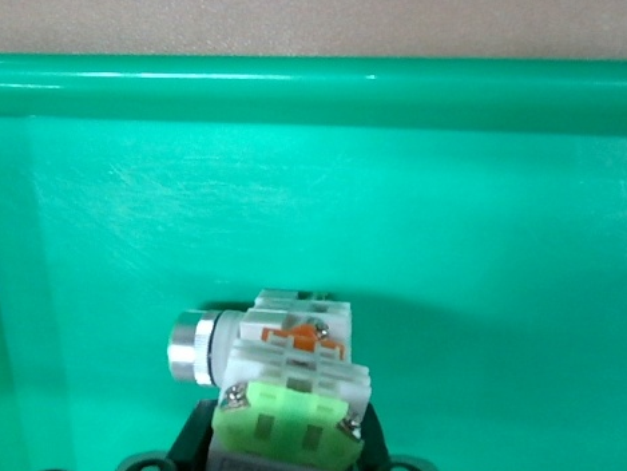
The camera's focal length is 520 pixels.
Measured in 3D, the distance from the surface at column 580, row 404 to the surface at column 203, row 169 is 16 centimetres.
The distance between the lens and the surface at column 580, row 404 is 19 centimetres.
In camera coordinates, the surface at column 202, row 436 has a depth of 13 centimetres.
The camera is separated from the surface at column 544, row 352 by 18 centimetres.
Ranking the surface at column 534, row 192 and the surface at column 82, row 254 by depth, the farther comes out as the surface at column 82, row 254.
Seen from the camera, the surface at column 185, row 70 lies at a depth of 15 centimetres.
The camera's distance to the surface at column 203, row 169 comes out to 19 centimetres.
